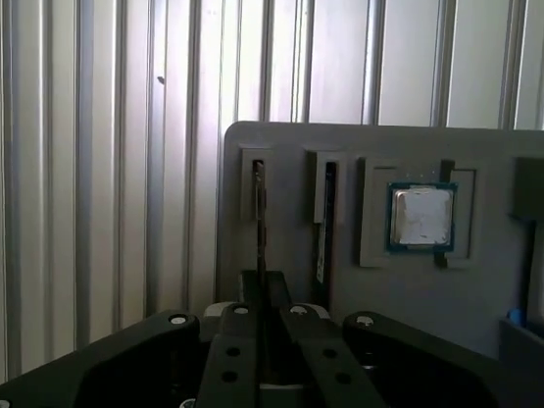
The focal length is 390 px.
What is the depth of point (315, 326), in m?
0.10
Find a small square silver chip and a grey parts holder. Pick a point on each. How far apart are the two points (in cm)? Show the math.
Small square silver chip: at (420, 207), depth ≈ 19.9 cm
Grey parts holder: at (453, 290), depth ≈ 21.6 cm
Offset in the image plane ≈ 5.5 cm
Depth offset = 21.6 − 19.9 = 1.7 cm
Total distance = √(offset in the image plane² + depth offset²) = √(5.5² + 1.7²) = 5.8 cm
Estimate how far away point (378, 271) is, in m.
0.21
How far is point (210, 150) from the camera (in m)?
0.21
